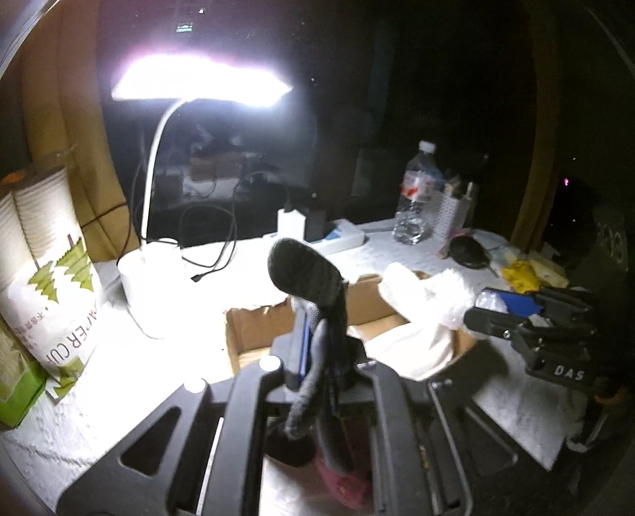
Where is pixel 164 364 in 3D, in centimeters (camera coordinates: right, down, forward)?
(-16.6, 12.0, 21.0)

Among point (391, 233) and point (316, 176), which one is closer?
point (316, 176)

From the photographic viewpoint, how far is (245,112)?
0.332 metres

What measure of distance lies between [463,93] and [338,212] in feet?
2.079

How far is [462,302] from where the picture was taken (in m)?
0.159

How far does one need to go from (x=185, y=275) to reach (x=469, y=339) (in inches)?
15.47

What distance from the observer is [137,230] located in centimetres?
32.8

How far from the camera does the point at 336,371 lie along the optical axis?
8.2cm

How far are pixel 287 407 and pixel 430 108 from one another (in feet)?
2.440

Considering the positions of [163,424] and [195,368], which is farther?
[195,368]

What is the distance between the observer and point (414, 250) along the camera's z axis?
496 mm

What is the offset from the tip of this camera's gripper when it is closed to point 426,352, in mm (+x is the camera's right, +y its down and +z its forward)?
(119, 68, 96)

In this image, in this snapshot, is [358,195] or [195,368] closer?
[195,368]

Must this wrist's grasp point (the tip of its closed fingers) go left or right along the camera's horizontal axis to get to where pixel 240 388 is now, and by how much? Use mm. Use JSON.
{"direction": "left", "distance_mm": 24}

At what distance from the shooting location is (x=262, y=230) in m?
0.455

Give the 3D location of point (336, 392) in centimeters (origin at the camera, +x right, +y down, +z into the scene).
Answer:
(0.7, 4.8, 7.6)

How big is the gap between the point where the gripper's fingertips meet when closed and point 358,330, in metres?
0.183

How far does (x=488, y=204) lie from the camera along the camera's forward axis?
92.5 centimetres

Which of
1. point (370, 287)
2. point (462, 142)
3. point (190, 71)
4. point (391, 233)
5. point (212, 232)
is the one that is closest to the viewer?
point (190, 71)

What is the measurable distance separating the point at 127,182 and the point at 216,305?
0.237 metres

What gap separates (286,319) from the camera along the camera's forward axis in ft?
0.809

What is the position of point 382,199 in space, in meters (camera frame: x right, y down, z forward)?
(0.179, -0.151, 0.620)

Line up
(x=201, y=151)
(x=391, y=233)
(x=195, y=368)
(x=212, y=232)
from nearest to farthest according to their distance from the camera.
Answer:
(x=195, y=368), (x=201, y=151), (x=212, y=232), (x=391, y=233)

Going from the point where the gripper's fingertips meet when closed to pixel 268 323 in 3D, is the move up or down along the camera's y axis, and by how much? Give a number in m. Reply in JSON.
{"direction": "down", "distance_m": 0.034}

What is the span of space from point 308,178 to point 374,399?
1.499ft

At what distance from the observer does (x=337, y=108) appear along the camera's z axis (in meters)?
0.428

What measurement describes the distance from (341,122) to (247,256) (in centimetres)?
33.1
